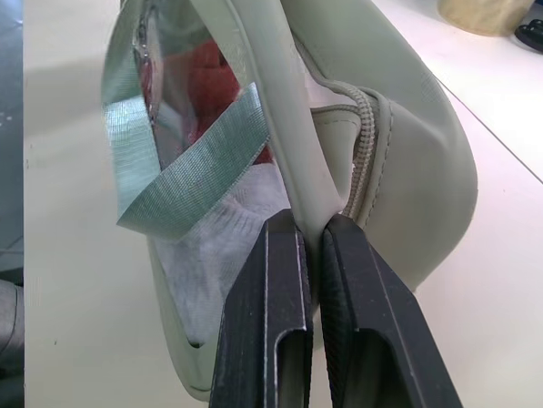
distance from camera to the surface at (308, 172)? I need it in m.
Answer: 0.083 m
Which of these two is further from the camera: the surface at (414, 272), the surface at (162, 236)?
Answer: the surface at (162, 236)
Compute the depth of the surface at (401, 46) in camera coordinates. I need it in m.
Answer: 0.132 m
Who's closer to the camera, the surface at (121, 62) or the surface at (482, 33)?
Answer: the surface at (121, 62)
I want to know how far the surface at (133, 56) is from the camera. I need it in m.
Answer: 0.188 m
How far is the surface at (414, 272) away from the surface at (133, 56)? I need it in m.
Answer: 0.172 m
